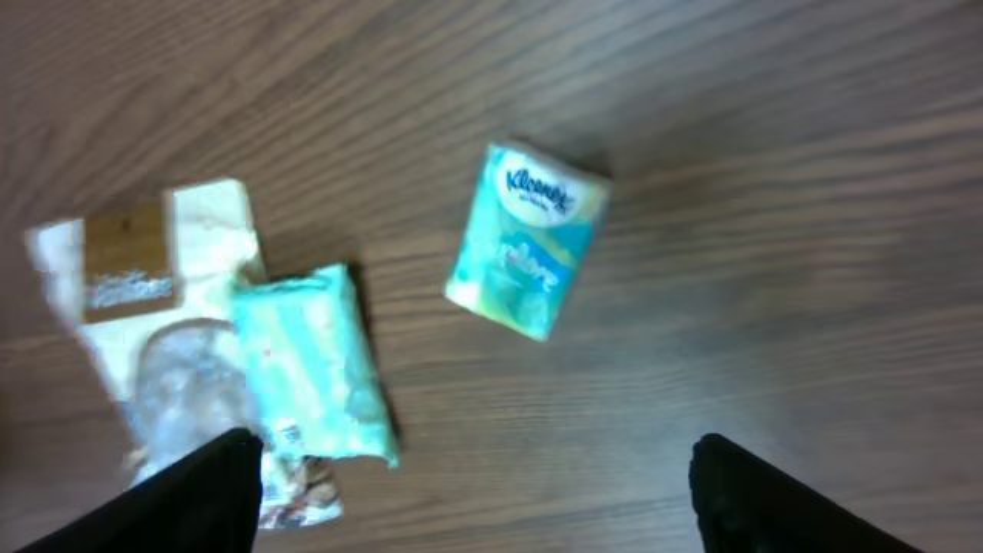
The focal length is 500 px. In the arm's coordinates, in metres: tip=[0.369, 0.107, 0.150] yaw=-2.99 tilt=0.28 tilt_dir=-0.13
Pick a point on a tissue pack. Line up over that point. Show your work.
Tissue pack: at (526, 241)
Spot straight below the gripper: (567, 260)
Error right in the image ≈ -0.017 m
Error up in the image ≈ 0.006 m
Image right, in the arm's axes = (cos(yaw), sin(yaw)) = (cos(-2.99), sin(-2.99)) = (-0.989, -0.151)
Image up, in the arm's axes = (-sin(yaw), cos(yaw)) = (0.151, -0.989)
Move = error right * image right + error up * image up = -0.017 * (-0.989, -0.151) + 0.006 * (0.151, -0.989) = (0.018, -0.003) m
New position = tip + move = (0.369, 0.107) + (0.018, -0.003) = (0.387, 0.104) m
Distance to move = sqrt(0.018^2 + (-0.003)^2) = 0.018 m
Lined up already (within 0.02 m)? 0.018 < 0.02, so yes
